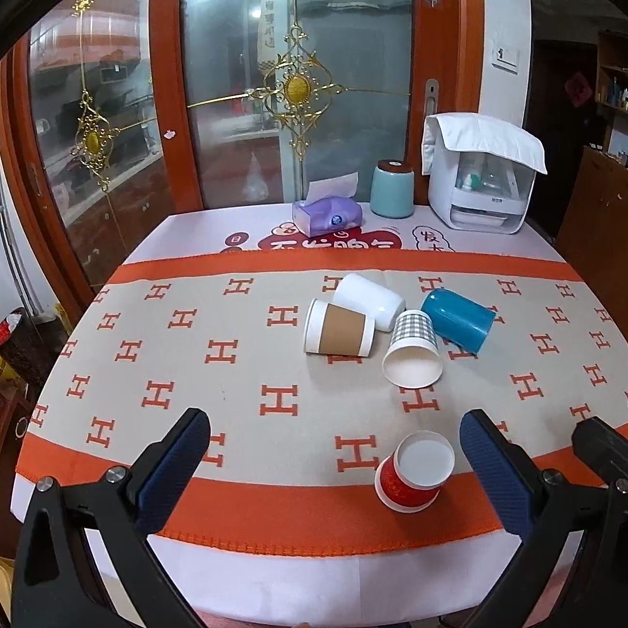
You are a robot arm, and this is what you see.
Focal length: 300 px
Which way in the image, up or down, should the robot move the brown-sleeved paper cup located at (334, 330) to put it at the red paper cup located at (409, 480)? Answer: Down.
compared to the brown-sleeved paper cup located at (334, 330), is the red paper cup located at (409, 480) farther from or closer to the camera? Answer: Closer.
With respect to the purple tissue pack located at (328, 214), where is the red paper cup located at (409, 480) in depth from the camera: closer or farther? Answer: Closer.
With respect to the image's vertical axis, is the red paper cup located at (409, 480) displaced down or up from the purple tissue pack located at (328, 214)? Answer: Down.
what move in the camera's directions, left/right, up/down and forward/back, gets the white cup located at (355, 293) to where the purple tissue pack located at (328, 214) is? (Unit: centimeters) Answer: Left by 4.0 cm, up by 19.9 cm and forward by 20.1 cm.
